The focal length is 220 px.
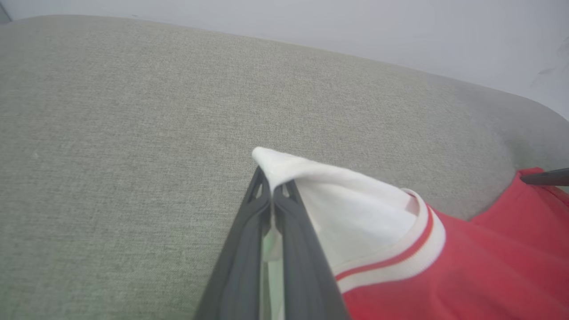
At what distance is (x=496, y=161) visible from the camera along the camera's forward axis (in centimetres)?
25.0

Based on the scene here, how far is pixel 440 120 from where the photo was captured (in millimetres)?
277

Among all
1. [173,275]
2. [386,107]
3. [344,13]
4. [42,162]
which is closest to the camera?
[173,275]

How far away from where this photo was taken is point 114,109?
0.616ft

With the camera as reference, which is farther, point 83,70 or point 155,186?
point 83,70

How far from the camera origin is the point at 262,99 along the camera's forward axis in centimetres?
23.3

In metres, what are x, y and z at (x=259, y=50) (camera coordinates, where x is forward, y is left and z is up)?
(0.306, 0.034, 0.145)

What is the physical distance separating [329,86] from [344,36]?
0.301 metres

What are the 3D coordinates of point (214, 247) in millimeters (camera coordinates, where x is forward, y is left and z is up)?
(139, 44, -61)

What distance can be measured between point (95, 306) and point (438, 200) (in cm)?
26.1

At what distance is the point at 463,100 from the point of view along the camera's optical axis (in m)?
0.330

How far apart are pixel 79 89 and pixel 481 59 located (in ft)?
2.682

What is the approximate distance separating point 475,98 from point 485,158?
6.05 inches

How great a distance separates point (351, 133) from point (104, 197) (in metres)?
0.214

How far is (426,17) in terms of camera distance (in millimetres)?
471

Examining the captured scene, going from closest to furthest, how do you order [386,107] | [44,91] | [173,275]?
[173,275] < [44,91] < [386,107]

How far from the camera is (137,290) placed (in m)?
0.119

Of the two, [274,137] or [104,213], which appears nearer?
[104,213]

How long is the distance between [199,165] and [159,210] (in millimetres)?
43

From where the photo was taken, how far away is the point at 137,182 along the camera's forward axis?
0.153 m

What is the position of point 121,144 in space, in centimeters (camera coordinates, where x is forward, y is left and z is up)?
(16.8, 12.7, 0.7)

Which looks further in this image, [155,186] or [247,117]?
[247,117]

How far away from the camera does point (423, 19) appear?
0.475 meters
